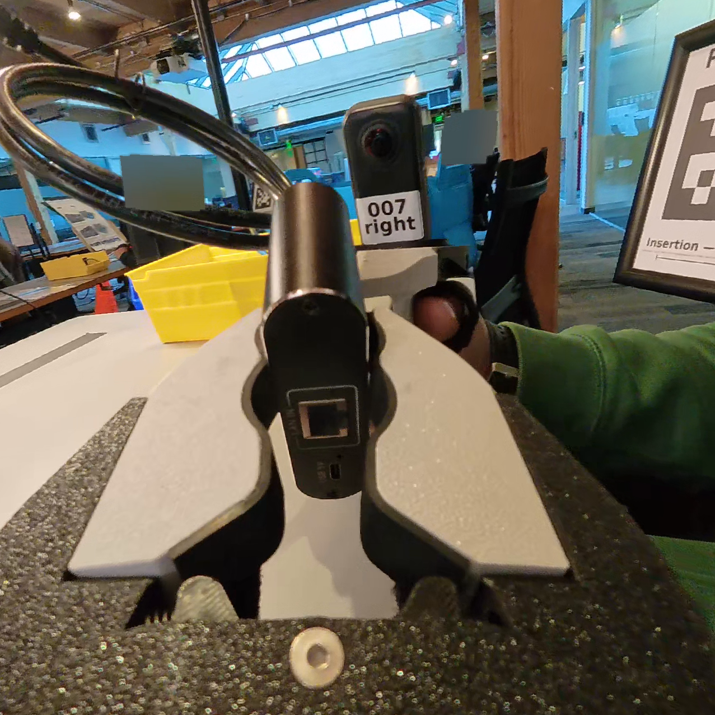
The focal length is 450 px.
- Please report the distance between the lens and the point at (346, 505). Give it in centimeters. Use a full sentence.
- Measured from the camera, the point at (346, 505) is 26.0cm away.
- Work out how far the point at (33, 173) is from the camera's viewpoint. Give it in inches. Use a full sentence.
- The depth of the point at (33, 173) is 4.5in.
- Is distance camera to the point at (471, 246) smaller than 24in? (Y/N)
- N.
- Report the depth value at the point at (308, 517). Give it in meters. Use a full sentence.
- Seen from the camera, the point at (308, 517) lies at a depth of 0.253m.
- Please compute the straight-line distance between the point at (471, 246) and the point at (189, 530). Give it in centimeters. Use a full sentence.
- Going straight from the point at (471, 246) to the point at (189, 530) covers 111.0cm.
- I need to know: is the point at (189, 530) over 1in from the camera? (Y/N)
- Y.
